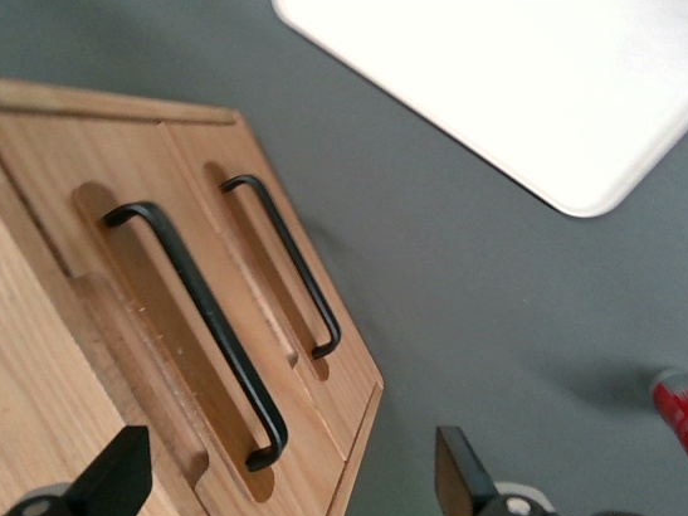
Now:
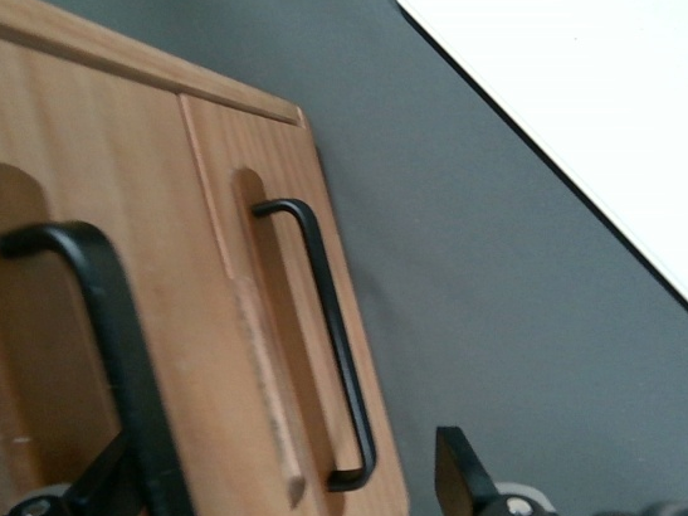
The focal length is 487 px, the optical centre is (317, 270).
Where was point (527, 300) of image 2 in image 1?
[424, 208]
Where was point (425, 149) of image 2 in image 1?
[329, 119]
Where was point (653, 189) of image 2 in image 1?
[483, 112]
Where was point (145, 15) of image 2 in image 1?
[98, 65]
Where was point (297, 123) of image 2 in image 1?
[236, 122]
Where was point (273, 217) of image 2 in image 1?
[236, 189]
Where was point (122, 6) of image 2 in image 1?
[78, 62]
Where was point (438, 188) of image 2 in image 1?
[345, 145]
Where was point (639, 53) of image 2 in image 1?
[451, 23]
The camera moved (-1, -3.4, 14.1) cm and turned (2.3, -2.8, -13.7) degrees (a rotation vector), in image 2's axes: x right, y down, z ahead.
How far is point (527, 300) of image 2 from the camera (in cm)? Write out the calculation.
Match in image 1: (424, 208)
Lens distortion: small
With the camera's turn undone = (424, 208) rotated by (-2.3, 2.8, 13.7) degrees = (458, 257)
Parallax in x = 458 - 527 = -69 px
Pixels from centre = 458 - 317 = 141 px
Depth = (focal length * move right - pixels from centre * move ahead) / parallax = (487 * (-1) - 141 * 14.1) / (-69) = (-487 - 1988.1) / (-69) = -2475.1 / (-69) = 35.9 cm
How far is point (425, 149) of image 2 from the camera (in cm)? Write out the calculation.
Match in image 1: (329, 119)
Lens distortion: small
With the camera's turn undone = (329, 119) rotated by (-2.3, 2.8, 13.7) degrees = (385, 149)
Parallax in x = 385 - 425 = -40 px
Pixels from centre = 385 - 317 = 68 px
Depth = (focal length * move right - pixels from centre * move ahead) / parallax = (487 * (-1) - 68 * 14.1) / (-40) = (-487 - 958.8) / (-40) = -1445.8 / (-40) = 36.1 cm
